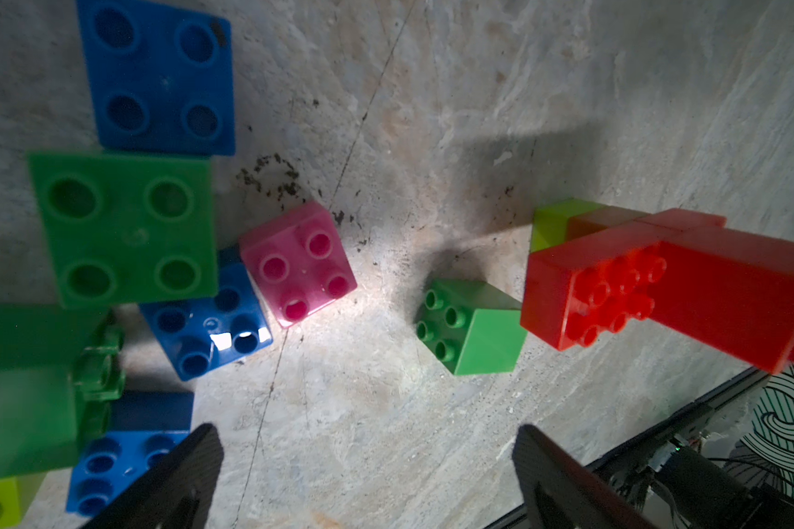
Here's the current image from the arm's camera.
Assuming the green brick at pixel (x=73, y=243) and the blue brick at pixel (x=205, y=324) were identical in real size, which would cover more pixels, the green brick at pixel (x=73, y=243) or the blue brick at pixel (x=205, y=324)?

the green brick

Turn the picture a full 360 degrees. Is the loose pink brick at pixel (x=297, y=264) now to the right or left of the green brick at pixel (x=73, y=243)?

right

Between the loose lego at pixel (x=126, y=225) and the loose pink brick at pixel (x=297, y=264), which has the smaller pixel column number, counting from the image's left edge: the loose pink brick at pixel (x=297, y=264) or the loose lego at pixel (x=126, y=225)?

the loose lego

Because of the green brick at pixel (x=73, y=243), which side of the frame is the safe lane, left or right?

right

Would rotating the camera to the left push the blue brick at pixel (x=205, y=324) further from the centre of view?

no

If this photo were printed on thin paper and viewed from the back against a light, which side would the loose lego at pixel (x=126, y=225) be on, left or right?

right

